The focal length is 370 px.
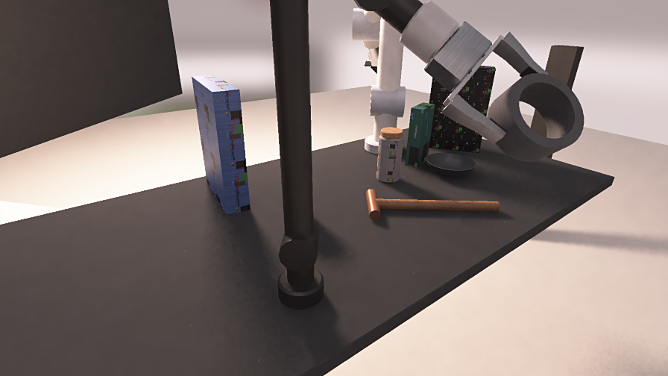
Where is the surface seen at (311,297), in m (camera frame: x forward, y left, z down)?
(0.575, 0.036, 0.171)

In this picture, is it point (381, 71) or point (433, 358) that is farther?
point (433, 358)

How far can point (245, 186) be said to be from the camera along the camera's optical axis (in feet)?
2.768

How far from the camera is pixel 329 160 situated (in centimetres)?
116.8

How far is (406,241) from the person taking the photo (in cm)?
76.5

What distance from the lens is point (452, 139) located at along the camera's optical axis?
4.148 ft

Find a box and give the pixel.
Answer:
(419, 134)

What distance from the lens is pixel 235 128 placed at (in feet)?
2.556

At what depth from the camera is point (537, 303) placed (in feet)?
5.769

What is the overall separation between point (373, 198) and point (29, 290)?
67.4 cm

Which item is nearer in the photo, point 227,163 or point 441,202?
point 227,163

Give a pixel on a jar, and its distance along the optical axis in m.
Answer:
(389, 154), 0.979 m

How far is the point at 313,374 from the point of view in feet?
1.624

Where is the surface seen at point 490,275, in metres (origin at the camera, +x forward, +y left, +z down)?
(1.938, -0.826, 0.461)

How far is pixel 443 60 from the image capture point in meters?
0.458

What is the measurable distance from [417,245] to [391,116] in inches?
22.00

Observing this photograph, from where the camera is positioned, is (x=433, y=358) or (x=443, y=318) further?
(x=443, y=318)

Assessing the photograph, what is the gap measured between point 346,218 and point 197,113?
0.451m

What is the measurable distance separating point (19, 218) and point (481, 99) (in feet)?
5.974
